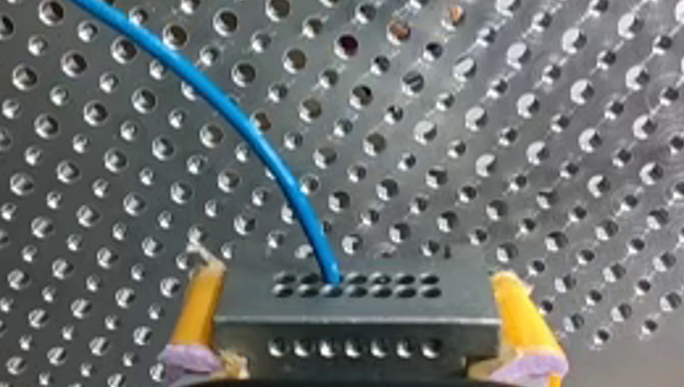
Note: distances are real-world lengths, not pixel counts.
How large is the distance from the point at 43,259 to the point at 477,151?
18.4 centimetres

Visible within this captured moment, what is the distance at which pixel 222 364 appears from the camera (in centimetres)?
11.0

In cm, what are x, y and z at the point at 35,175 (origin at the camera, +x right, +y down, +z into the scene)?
(-12.2, -0.7, 31.6)

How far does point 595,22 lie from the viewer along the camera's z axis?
284mm

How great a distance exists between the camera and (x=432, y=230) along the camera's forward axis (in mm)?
320

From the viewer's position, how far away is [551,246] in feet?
1.061

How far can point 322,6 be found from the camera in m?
0.285

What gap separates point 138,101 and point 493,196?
0.470 feet

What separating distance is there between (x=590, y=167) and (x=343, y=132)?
0.097m

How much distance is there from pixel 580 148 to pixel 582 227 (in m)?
0.034

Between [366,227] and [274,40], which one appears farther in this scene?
[366,227]

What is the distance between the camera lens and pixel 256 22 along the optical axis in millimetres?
288

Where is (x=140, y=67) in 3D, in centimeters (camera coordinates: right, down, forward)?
(-7.5, -4.7, 29.6)

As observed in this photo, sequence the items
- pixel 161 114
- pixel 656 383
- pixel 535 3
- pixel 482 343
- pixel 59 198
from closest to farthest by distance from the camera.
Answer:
pixel 482 343
pixel 535 3
pixel 161 114
pixel 59 198
pixel 656 383

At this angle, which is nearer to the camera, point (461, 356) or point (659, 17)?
point (461, 356)

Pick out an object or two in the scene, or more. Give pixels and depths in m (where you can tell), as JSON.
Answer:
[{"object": "blue cable", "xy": [146, 38]}, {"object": "grey multi-hole connector", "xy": [353, 314], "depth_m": 0.111}]

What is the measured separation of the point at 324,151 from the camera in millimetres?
312

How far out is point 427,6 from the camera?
28.3 cm
